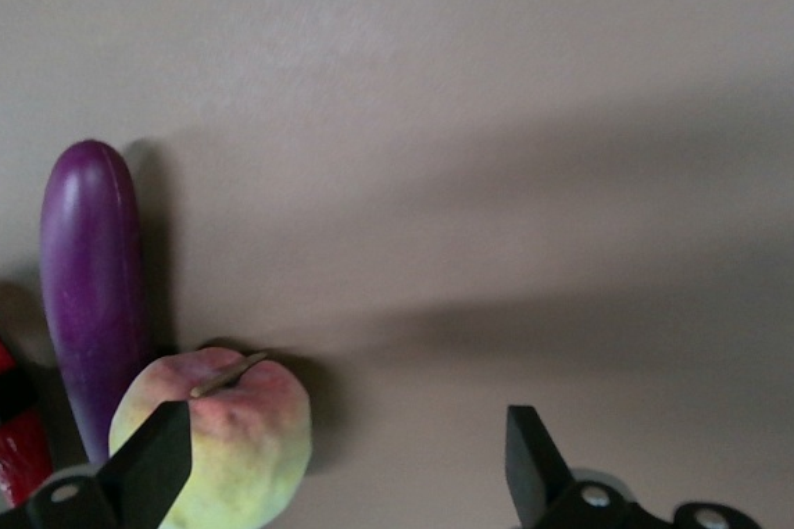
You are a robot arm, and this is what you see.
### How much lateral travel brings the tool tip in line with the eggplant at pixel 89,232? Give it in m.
Left: 0.107 metres.

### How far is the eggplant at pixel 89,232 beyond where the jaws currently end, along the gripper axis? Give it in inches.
2.2 inches.

